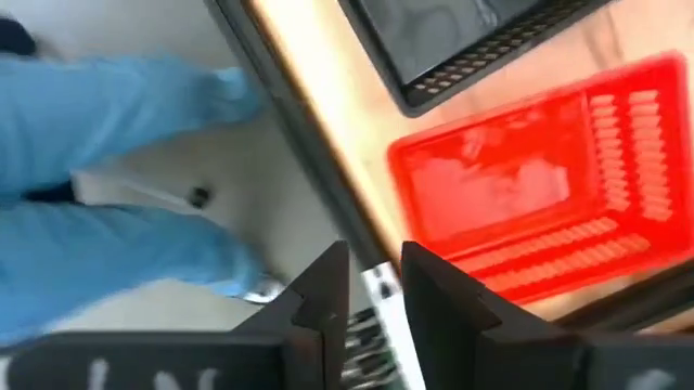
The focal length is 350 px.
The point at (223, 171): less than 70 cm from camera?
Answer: No
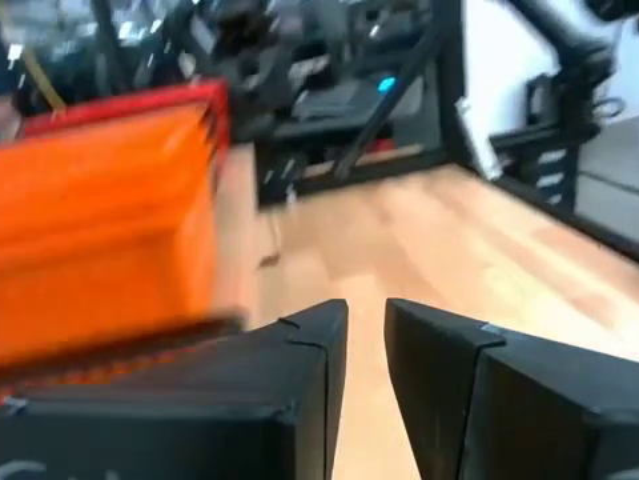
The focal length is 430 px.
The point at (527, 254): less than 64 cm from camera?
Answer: Yes
